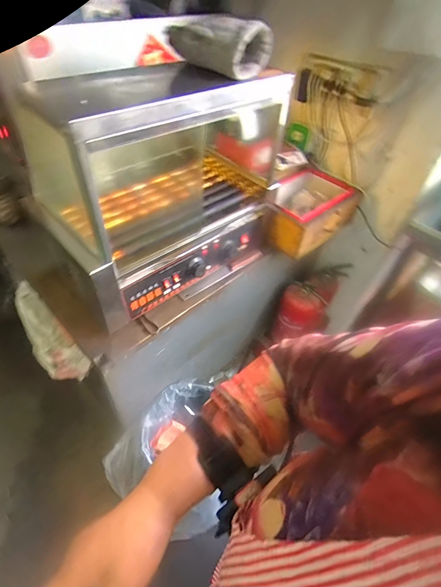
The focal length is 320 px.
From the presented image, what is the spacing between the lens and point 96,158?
0.938 meters

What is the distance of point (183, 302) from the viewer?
2.865 feet

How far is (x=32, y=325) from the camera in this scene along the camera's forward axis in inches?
52.12

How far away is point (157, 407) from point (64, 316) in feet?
1.296

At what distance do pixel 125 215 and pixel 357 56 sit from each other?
2.533 feet

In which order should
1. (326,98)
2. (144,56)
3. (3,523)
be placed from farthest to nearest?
(3,523), (326,98), (144,56)

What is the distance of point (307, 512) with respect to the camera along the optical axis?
20.8 centimetres

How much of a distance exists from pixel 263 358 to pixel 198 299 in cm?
55.3

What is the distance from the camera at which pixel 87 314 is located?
2.717 ft

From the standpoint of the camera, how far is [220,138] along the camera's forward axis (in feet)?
3.225

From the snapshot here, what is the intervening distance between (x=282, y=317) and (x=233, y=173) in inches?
23.63

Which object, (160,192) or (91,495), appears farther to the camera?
(91,495)

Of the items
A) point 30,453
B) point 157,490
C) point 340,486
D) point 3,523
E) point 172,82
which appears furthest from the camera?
point 30,453

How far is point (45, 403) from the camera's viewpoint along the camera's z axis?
4.413 ft

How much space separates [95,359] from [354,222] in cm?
97.5

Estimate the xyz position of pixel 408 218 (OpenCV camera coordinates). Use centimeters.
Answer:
(64.3, -25.5, 110.0)

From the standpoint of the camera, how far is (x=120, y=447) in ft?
3.281

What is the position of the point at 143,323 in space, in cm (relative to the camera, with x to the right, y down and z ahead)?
(-19.1, 7.4, 79.6)

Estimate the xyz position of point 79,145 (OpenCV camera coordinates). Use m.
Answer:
(-0.205, -0.215, 0.469)

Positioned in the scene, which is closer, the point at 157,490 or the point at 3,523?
the point at 157,490

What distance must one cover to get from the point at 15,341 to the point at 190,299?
1067mm

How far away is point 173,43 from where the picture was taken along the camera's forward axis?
0.651 meters

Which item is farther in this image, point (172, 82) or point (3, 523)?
point (3, 523)
